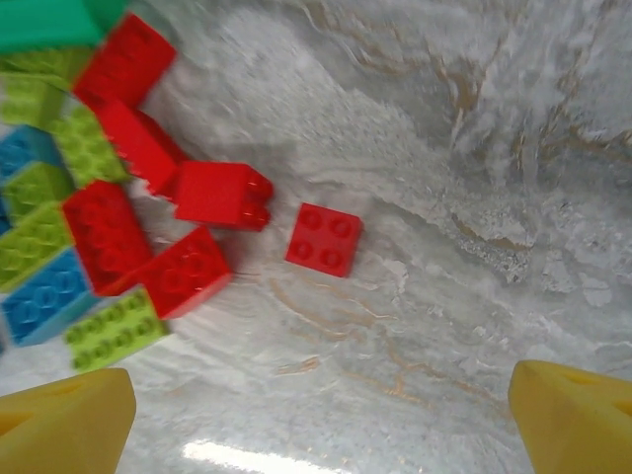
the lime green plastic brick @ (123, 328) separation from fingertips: 178 millimeters.
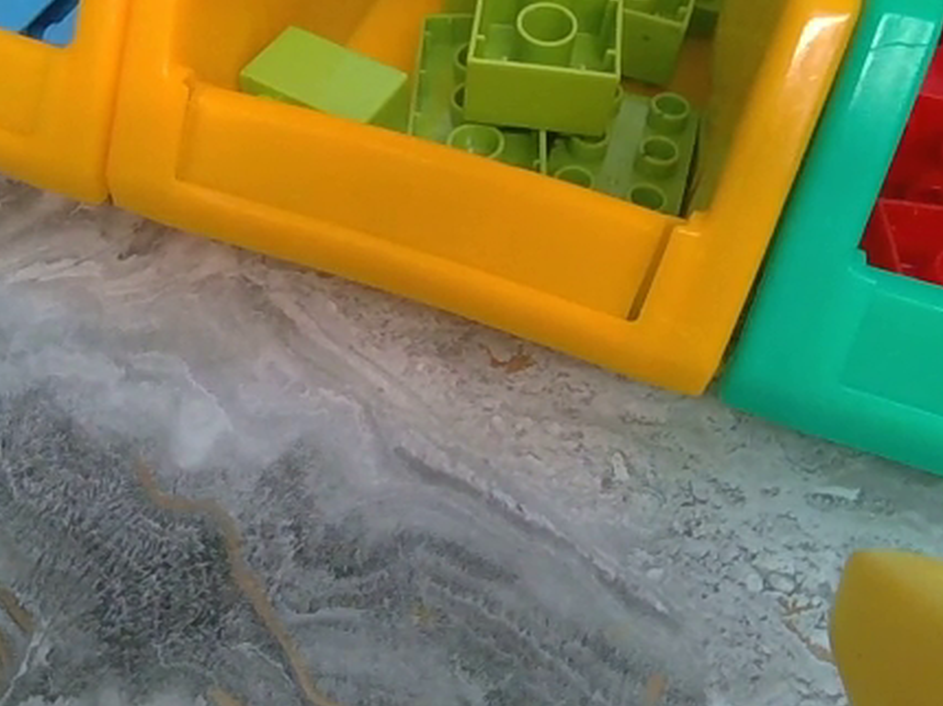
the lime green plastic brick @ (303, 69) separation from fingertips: 123 millimeters.
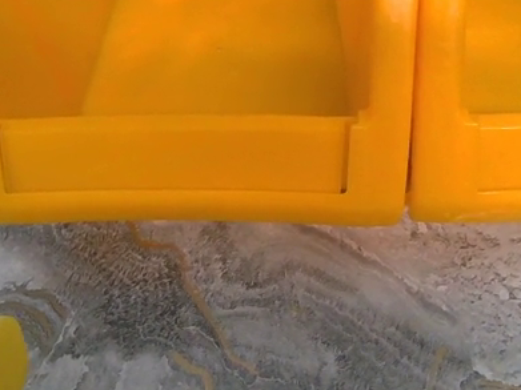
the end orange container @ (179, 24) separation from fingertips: 161 millimeters.
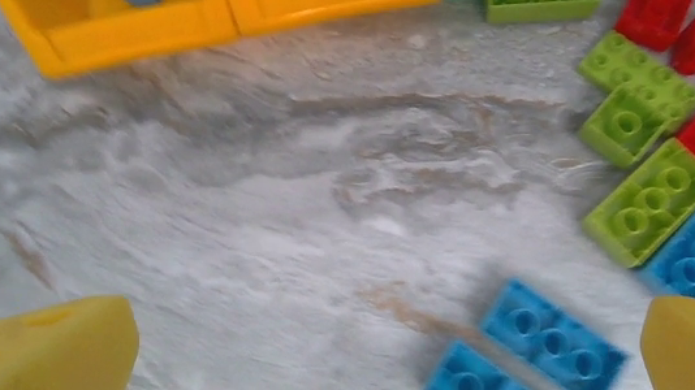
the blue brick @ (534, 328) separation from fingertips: 176 millimeters.
